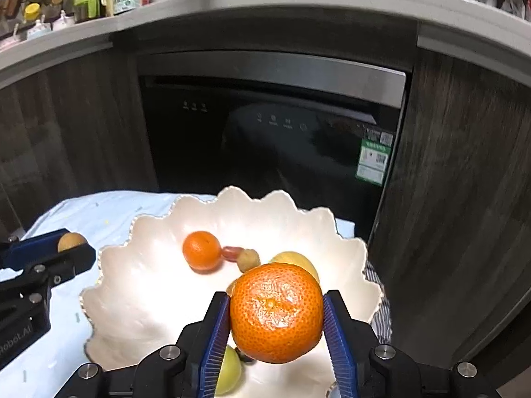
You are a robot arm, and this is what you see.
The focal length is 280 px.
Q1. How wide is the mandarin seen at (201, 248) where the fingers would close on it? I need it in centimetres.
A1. 4.4 centimetres

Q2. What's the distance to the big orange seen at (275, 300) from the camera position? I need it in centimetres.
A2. 10.8 centimetres

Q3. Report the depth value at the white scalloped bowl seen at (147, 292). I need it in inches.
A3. 11.5 inches

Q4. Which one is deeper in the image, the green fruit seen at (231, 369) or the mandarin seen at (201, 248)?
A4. the mandarin

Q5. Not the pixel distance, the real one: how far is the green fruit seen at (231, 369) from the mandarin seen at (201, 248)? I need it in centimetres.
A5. 14.8 centimetres

